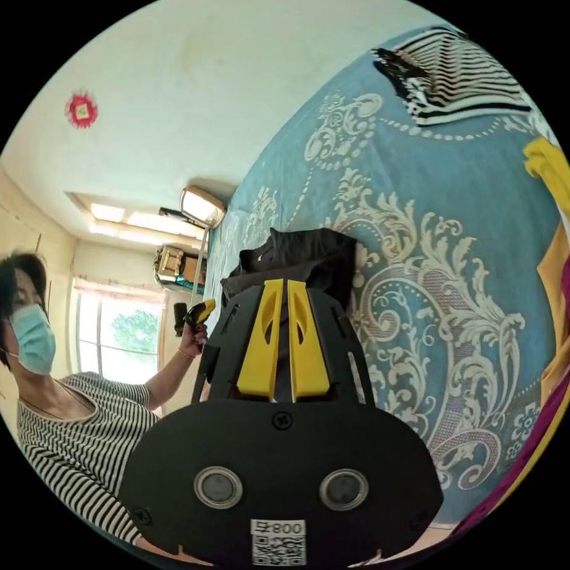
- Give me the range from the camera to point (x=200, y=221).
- 128.6cm
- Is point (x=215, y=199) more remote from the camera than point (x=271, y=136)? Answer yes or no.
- Yes
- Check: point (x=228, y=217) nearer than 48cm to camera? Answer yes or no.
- No
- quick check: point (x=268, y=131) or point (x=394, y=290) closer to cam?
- Point (x=394, y=290)
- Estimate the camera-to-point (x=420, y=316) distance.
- 13.6cm
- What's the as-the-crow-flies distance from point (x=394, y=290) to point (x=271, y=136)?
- 79.6cm
